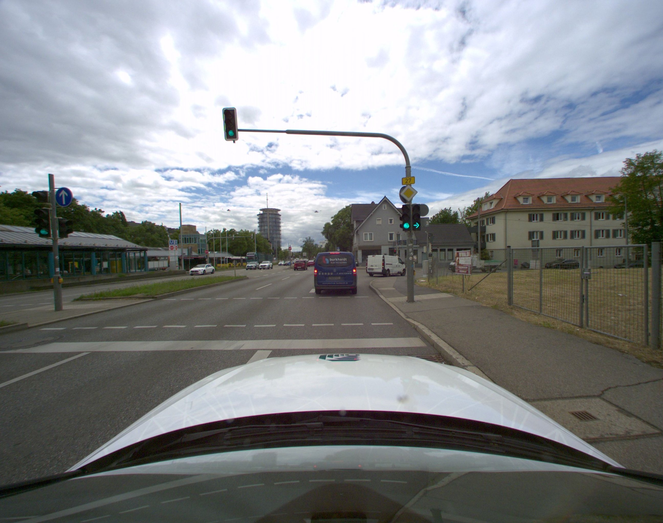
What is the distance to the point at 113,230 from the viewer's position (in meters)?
60.2

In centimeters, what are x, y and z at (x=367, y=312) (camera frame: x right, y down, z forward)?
(92, 149, 719)

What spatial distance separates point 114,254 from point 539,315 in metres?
32.8

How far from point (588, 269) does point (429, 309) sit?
3429 mm

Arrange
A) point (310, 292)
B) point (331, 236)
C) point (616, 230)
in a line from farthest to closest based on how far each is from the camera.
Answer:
1. point (331, 236)
2. point (616, 230)
3. point (310, 292)

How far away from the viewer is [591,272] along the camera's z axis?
450 centimetres

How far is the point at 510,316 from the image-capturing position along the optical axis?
18.7ft

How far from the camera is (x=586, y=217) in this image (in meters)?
39.5

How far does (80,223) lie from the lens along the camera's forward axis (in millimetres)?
50865

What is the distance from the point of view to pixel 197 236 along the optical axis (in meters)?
64.3

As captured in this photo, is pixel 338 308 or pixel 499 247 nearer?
pixel 338 308

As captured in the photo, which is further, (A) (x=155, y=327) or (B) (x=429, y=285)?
(B) (x=429, y=285)

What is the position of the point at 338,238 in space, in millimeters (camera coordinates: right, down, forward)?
(605, -4930, 58205)

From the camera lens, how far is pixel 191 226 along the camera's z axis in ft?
221

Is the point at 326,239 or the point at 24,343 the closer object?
the point at 24,343

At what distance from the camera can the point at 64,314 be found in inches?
282

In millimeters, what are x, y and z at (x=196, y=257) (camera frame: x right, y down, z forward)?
(-28946, -438, 51278)

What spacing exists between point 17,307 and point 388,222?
41.2 m

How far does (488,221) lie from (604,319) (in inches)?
1761

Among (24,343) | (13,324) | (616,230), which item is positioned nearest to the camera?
(24,343)

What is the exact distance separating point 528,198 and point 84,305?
52.5 metres

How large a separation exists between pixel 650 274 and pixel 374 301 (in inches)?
253

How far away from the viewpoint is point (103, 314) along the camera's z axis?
727 centimetres
